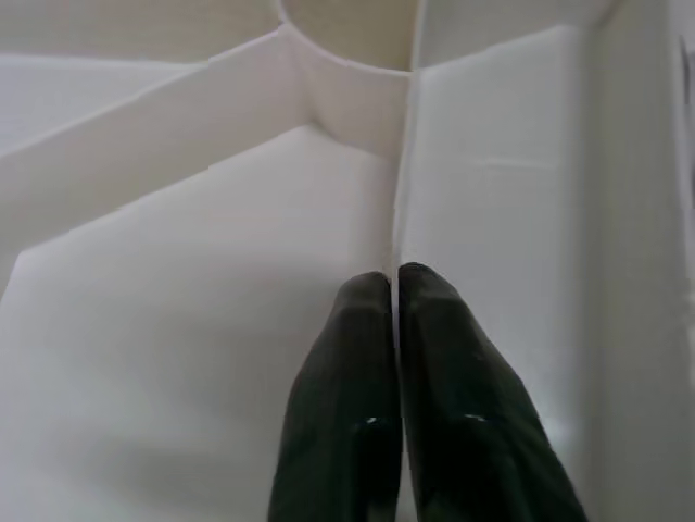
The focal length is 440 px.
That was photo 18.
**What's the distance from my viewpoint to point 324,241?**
It's roughly 5.3 inches from the lens.

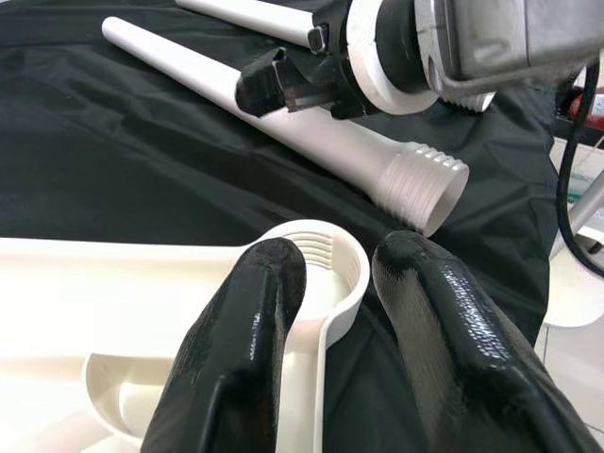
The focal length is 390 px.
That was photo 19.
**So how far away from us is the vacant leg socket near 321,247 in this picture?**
It's 7.2 inches away.

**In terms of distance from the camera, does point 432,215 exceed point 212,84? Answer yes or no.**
no

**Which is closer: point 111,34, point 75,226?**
Going with point 75,226.

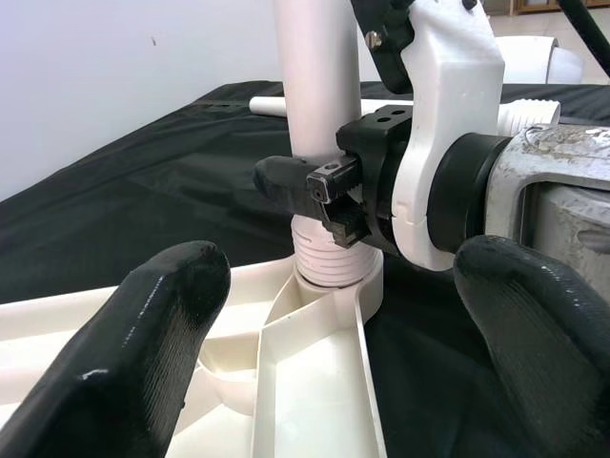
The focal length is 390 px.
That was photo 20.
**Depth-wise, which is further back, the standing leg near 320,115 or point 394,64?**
The standing leg near 320,115 is deeper.

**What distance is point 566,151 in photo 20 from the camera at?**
Close to 4.1 inches.

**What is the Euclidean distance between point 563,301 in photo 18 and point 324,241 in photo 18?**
Somewhere around 2.8 inches.

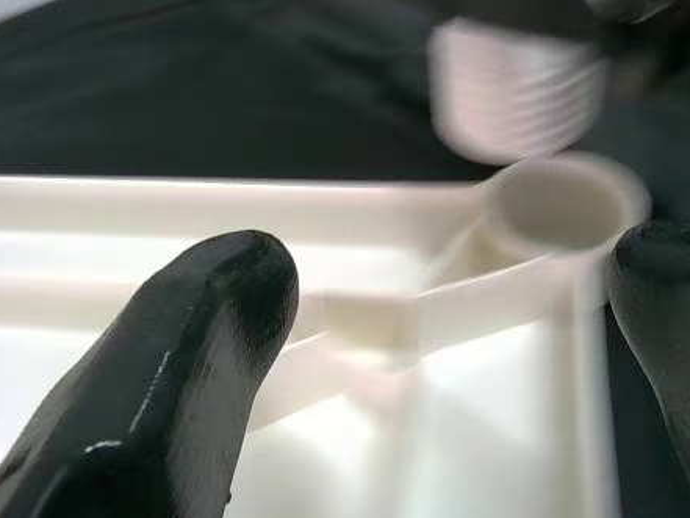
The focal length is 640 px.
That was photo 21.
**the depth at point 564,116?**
6.8 inches or so.

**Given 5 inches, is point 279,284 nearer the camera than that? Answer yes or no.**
yes

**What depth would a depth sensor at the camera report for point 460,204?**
The depth is 8.3 inches.

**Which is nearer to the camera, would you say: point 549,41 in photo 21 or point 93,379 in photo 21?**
I'd say point 93,379 in photo 21.

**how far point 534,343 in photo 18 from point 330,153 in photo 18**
~3.4 inches

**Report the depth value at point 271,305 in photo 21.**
Maybe 3.6 inches.

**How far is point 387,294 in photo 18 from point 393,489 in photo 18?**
They're about 1.3 inches apart.

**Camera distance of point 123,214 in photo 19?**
The camera is 8.1 inches from point 123,214 in photo 19.

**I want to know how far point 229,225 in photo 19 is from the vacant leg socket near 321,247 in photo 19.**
They're about 2.3 inches apart.

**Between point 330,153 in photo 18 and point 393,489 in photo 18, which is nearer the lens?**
It looks like point 393,489 in photo 18 is nearer.

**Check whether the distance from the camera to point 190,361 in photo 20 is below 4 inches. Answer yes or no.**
yes

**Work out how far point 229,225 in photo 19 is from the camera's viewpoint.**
The depth is 8.3 inches.

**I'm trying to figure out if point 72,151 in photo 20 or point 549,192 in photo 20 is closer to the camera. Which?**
Going with point 549,192 in photo 20.

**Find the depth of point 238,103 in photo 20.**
Roughly 23.4 inches from the viewpoint.

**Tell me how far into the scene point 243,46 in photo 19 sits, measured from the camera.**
It's 14.4 inches away.

